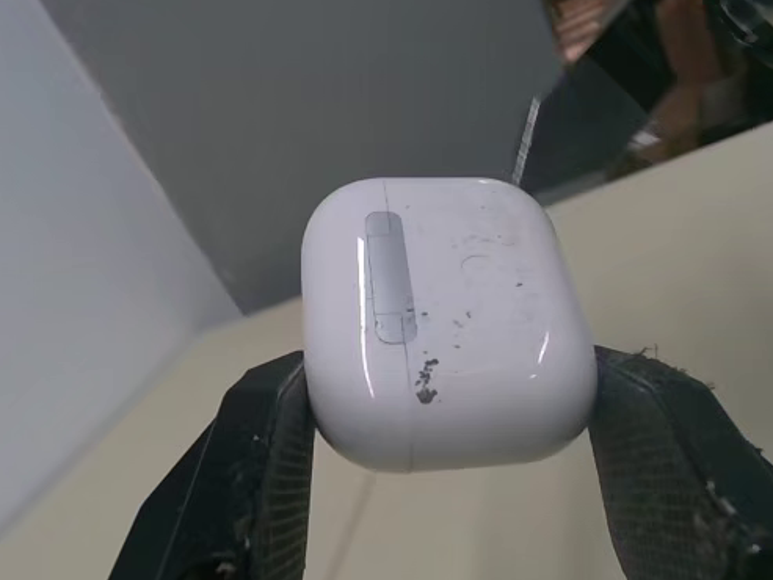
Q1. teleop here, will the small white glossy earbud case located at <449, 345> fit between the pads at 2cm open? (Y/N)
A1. N

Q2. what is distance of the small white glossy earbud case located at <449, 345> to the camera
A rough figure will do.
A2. 8cm

